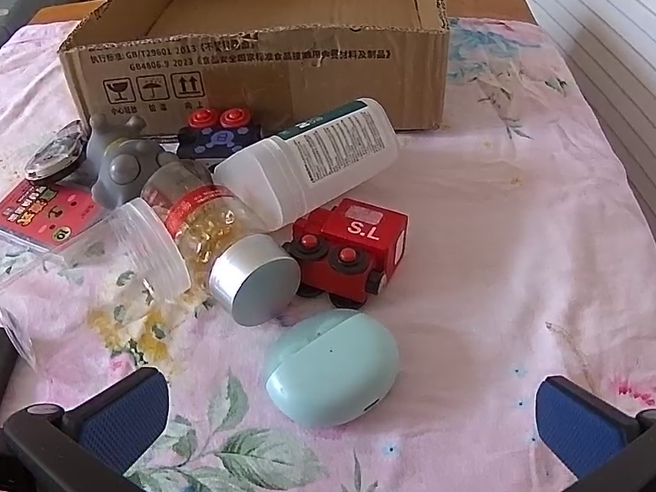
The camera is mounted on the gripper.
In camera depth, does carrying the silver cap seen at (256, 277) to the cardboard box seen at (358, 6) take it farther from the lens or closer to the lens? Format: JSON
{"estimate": "farther"}
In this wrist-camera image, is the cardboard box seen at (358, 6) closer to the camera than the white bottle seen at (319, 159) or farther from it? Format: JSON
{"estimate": "farther"}
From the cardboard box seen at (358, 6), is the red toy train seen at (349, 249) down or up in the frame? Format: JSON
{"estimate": "down"}
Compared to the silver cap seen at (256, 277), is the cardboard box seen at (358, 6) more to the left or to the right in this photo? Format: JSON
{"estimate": "right"}
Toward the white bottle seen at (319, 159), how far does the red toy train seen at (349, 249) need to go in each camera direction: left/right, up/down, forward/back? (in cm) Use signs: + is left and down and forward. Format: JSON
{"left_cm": 1.5, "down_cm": -4.4, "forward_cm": 1.1}
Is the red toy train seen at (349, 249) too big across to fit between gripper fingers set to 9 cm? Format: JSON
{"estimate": false}
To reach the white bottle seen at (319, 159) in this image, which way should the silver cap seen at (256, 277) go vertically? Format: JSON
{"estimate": "up"}
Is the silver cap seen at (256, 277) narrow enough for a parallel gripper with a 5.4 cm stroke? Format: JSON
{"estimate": true}
